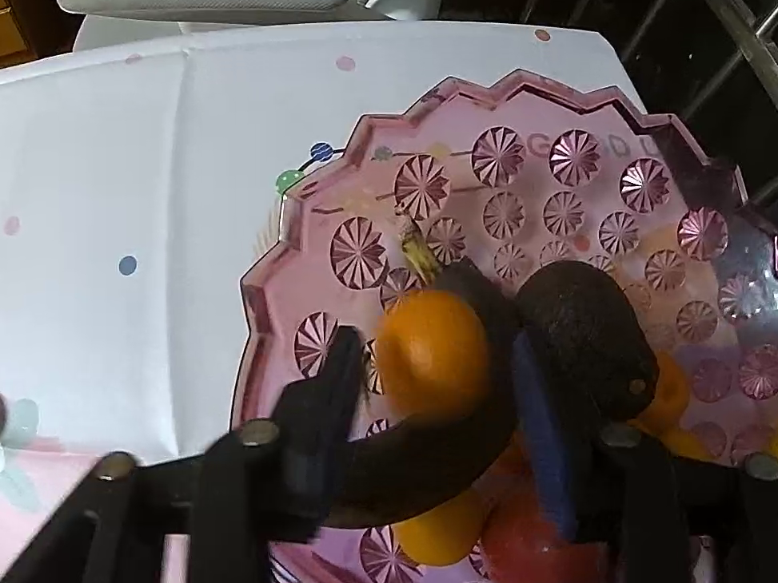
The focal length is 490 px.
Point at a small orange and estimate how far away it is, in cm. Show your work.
Location: (432, 345)
Opposite edges: (432, 289), (432, 416)
Size in pixels = 416 - 289 = 127 px
True size ≈ 4.3 cm
Depth = focal length × true size / size in pixels = 490 × 4.3 / 127 = 16.6 cm
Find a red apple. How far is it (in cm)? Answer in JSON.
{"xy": [544, 572], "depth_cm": 12.4}
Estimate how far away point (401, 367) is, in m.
0.153
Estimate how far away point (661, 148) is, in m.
0.240
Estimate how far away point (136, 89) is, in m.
0.265
